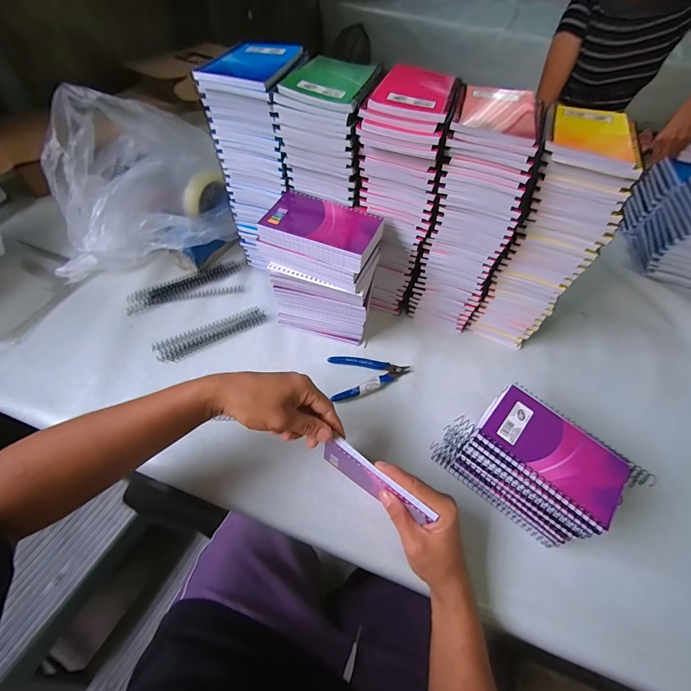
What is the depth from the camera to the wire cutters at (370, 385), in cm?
46.7
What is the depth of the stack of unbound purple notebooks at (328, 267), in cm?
45.7
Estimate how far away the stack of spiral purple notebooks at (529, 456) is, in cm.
36.6
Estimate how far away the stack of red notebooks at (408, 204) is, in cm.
46.0
